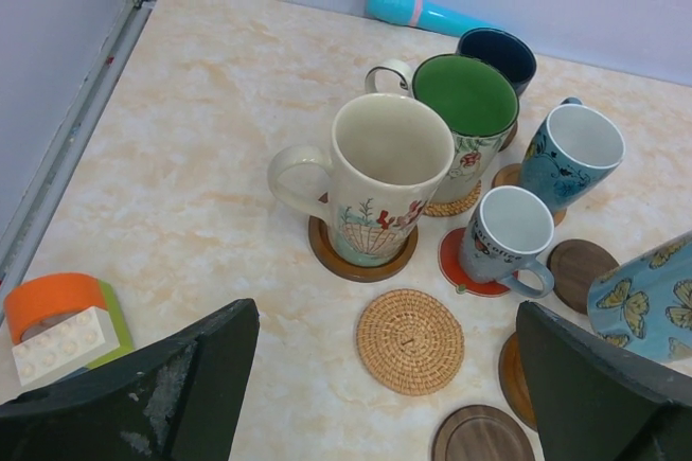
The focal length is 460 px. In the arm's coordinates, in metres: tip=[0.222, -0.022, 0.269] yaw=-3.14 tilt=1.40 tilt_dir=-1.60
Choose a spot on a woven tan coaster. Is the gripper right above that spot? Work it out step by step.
Woven tan coaster: pixel (411, 341)
Spot straight below the gripper: (325, 436)
Gap right in the picture: about 0.072 m
Gap up in the picture: about 0.083 m
Picture right, in the arm's axes = (cos(yaw), sin(yaw)) = (cos(-3.14), sin(-3.14)) = (-1.000, -0.002)
Picture up, in the arm's axes = (-sin(yaw), cos(yaw)) = (0.002, -1.000)
Move = gap right * picture right + gap up * picture up = 0.072 * (-1.000, -0.002) + 0.083 * (0.002, -1.000) = (-0.072, -0.083) m
New position = tip + move = (0.222, -0.022) + (-0.072, -0.083) = (0.150, -0.105) m
Distance to move = sqrt((-0.072)^2 + (-0.083)^2) = 0.110 m
Lined up (within 0.02 m)? 0.110 >= 0.02, so no
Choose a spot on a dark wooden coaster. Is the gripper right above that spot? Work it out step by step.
Dark wooden coaster: pixel (482, 458)
Spot straight below the gripper: (325, 436)
Gap right in the picture: about 0.130 m
Gap up in the picture: about -0.014 m
Picture right, in the arm's axes = (cos(yaw), sin(yaw)) = (cos(-3.14), sin(-3.14)) = (-1.000, -0.002)
Picture up, in the arm's axes = (-sin(yaw), cos(yaw)) = (0.002, -1.000)
Move = gap right * picture right + gap up * picture up = 0.130 * (-1.000, -0.002) + (-0.014) * (0.002, -1.000) = (-0.130, 0.014) m
New position = tip + move = (0.222, -0.022) + (-0.130, 0.014) = (0.092, -0.008) m
Distance to move = sqrt((-0.130)^2 + 0.014^2) = 0.131 m
Lined up (within 0.02 m)? 0.131 >= 0.02, so no
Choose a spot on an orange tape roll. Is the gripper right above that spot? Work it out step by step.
Orange tape roll: pixel (52, 302)
Spot straight below the gripper: (325, 436)
Gap right in the picture: about -0.206 m
Gap up in the picture: about 0.074 m
Picture right, in the arm's axes = (cos(yaw), sin(yaw)) = (cos(-3.14), sin(-3.14)) = (-1.000, -0.002)
Picture up, in the arm's axes = (-sin(yaw), cos(yaw)) = (0.002, -1.000)
Move = gap right * picture right + gap up * picture up = -0.206 * (-1.000, -0.002) + 0.074 * (0.002, -1.000) = (0.206, -0.074) m
New position = tip + move = (0.222, -0.022) + (0.206, -0.074) = (0.428, -0.096) m
Distance to move = sqrt(0.206^2 + (-0.074)^2) = 0.219 m
Lined up (within 0.02 m)? 0.219 >= 0.02, so no
